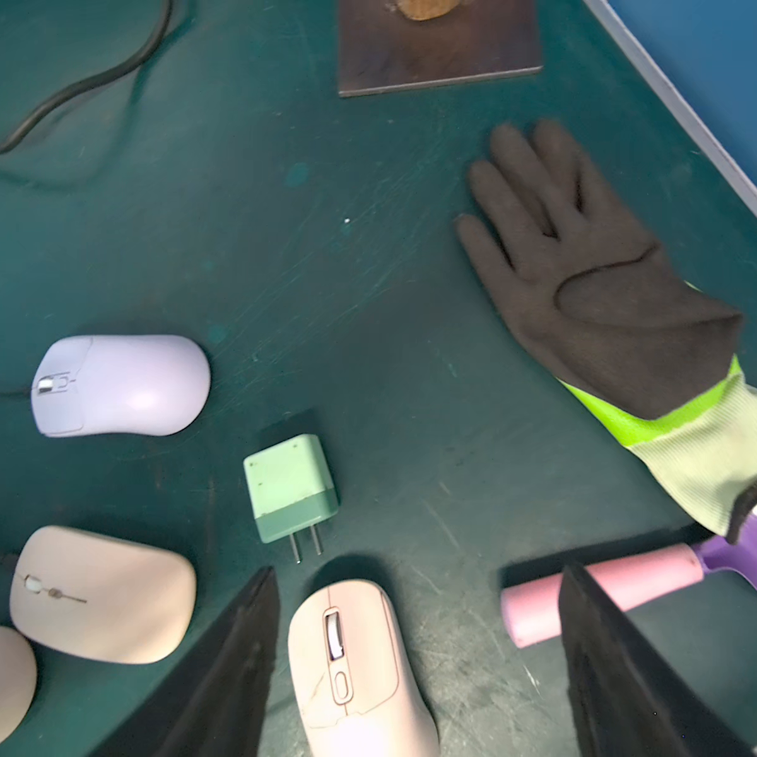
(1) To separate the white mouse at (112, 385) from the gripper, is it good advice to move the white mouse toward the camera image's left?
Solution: Yes
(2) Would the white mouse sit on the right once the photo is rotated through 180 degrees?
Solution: Yes
